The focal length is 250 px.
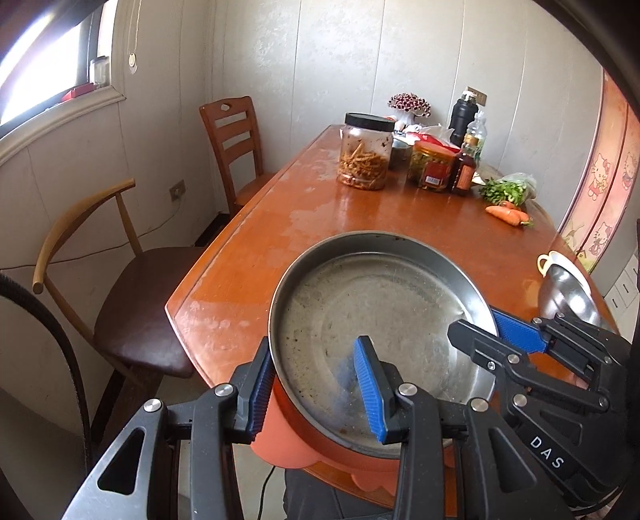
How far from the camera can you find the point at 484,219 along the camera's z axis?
16.36 inches

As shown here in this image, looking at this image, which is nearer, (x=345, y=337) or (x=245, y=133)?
(x=345, y=337)

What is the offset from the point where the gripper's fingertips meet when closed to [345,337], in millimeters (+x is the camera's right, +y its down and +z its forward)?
(16, -2, 7)

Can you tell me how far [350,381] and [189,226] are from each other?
132.7 cm

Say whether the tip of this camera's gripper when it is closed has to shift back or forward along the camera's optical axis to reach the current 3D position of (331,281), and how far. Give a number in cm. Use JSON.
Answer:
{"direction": "forward", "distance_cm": 2.3}

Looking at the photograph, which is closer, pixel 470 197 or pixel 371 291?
pixel 371 291

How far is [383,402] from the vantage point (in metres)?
0.074

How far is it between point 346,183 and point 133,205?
33.61 inches

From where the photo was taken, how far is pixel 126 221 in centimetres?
62.0

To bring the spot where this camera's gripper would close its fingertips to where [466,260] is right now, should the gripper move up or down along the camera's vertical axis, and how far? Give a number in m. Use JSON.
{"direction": "up", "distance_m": 0.062}

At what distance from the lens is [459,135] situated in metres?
0.635

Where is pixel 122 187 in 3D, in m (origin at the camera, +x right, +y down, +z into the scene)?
(-0.615, -0.290, 0.550)

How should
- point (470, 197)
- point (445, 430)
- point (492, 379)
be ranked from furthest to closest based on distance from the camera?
point (470, 197) → point (492, 379) → point (445, 430)

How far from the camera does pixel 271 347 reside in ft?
0.360

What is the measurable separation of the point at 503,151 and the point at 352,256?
1440 millimetres

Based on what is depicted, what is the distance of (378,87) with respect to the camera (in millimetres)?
884

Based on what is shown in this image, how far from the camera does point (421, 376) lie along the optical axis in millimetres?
125

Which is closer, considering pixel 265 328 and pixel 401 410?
pixel 401 410

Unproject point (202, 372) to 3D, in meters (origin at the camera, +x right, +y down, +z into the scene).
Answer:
(-0.091, 0.074, 0.170)

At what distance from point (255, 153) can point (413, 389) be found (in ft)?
4.445

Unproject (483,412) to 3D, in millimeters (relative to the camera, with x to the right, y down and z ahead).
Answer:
(56, 44, 59)

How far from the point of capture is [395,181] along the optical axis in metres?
0.488

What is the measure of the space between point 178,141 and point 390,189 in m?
1.041

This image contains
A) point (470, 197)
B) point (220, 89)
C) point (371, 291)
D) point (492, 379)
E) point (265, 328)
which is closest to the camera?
point (492, 379)

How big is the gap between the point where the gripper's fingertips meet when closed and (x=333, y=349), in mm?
10

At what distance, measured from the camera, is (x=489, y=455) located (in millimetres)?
42

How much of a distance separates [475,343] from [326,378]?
0.085 metres
